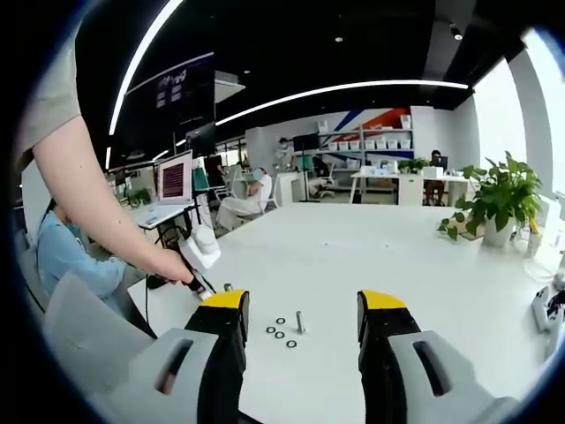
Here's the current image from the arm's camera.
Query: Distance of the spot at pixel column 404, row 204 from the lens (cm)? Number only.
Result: 262.4
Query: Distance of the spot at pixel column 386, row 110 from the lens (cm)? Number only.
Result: 442.6
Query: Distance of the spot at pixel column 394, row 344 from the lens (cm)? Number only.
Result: 5.1
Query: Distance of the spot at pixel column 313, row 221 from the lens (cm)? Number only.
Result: 91.4
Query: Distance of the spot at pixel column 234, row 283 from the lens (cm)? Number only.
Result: 46.0
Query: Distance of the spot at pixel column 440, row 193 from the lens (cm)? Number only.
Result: 294.3
